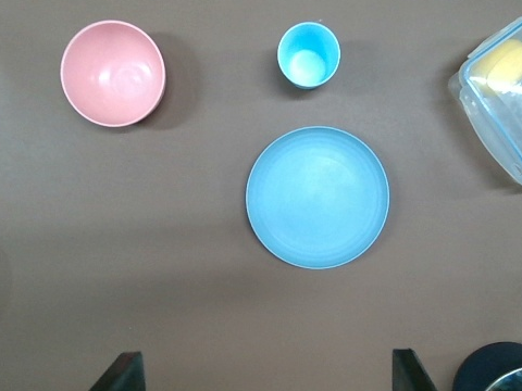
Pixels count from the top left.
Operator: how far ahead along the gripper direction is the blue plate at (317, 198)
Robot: Close to 442 mm.
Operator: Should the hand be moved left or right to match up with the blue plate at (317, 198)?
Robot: Should be right.
